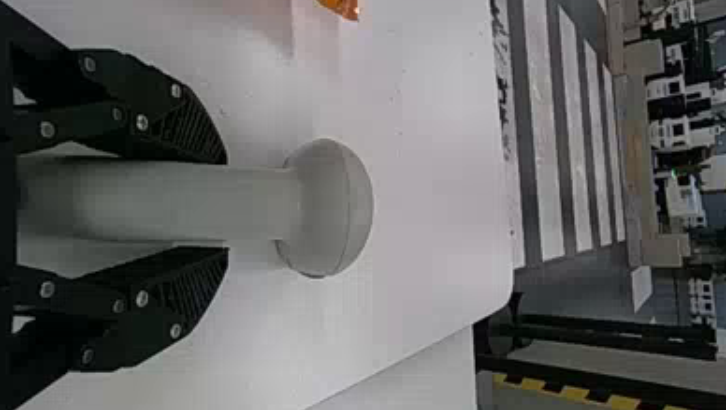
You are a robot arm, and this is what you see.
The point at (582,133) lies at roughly 4.02 meters from the camera.
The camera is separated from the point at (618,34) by 5.52 meters.
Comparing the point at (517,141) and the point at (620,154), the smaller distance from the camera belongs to the point at (517,141).
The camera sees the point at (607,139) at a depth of 4.91 meters.
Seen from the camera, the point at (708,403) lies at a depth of 1.00 meters.
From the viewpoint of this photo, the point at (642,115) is 6.84 meters away.
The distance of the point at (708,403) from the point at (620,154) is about 5.41 meters.
